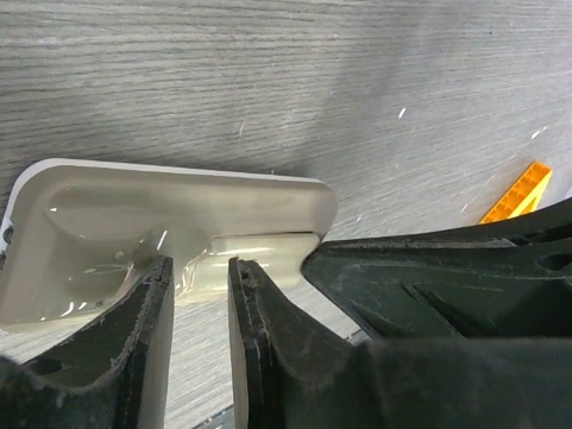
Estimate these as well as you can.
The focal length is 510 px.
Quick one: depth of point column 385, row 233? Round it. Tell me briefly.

Roughly 32 cm.

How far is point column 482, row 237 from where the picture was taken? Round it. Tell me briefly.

19 cm from the camera.

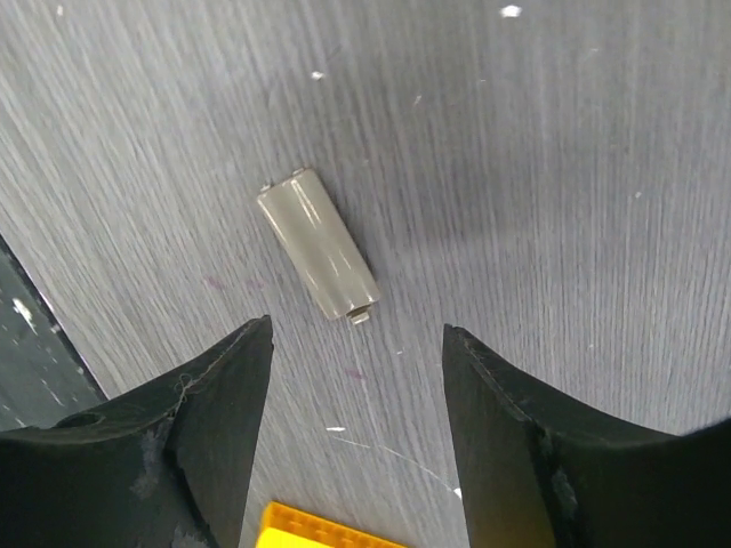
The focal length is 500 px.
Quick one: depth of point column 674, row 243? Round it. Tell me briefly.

Roughly 19 cm.

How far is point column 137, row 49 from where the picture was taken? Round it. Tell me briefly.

15 cm from the camera.

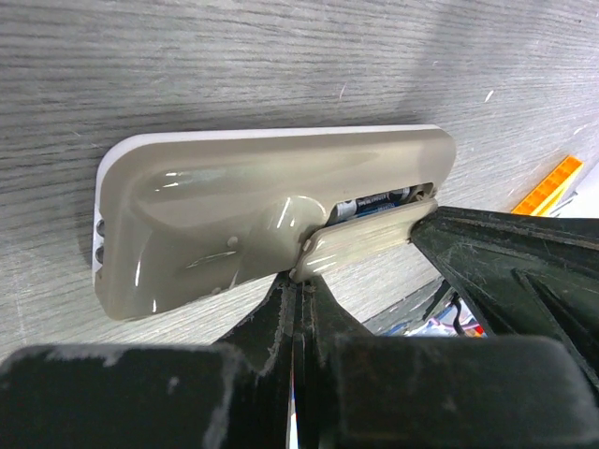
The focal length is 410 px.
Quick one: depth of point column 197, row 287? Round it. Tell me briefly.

Roughly 10 cm.

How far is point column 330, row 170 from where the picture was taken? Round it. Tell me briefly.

11 cm from the camera.

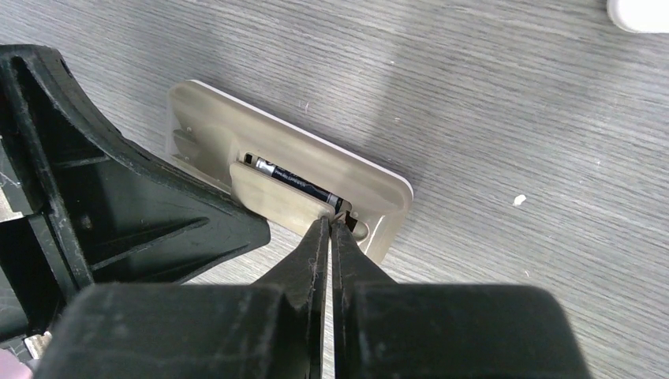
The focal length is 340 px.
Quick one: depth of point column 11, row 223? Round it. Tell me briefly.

Roughly 11 cm.

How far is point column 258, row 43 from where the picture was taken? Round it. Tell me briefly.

16 cm from the camera.

